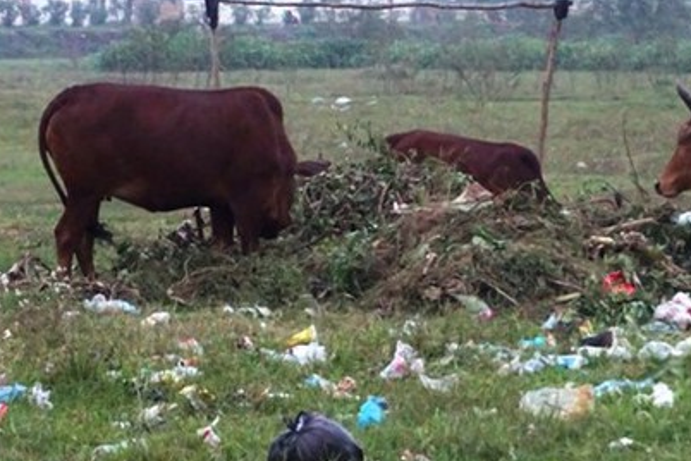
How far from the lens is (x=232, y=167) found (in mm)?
16353

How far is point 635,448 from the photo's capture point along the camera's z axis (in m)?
8.94

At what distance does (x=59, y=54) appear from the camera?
7831cm

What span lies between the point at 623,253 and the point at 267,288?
2.04 metres

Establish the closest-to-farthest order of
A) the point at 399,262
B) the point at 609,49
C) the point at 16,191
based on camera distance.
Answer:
the point at 399,262
the point at 16,191
the point at 609,49

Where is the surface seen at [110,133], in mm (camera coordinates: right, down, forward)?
(-1368, -566, 16050)

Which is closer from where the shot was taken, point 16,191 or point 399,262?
point 399,262

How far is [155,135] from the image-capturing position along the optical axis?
16100mm

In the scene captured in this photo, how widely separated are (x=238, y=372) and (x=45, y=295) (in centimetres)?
330

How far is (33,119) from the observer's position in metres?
39.5

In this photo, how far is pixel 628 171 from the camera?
2744 centimetres

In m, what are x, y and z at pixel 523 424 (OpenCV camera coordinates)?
(0.61, 0.66, 9.43)

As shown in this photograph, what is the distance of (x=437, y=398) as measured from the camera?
10207 mm

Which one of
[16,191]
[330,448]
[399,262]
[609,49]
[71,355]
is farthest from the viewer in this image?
[609,49]

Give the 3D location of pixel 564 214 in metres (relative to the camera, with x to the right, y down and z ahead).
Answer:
(1.27, -0.10, 15.95)

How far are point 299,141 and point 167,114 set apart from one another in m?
15.7

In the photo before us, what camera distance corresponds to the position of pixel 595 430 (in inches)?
364

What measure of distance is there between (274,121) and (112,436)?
23.5 ft

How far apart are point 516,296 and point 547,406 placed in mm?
4435

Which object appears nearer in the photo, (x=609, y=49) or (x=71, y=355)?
(x=71, y=355)

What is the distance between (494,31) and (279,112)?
52718 millimetres

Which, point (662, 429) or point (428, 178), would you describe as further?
point (428, 178)

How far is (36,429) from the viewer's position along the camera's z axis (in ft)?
31.1
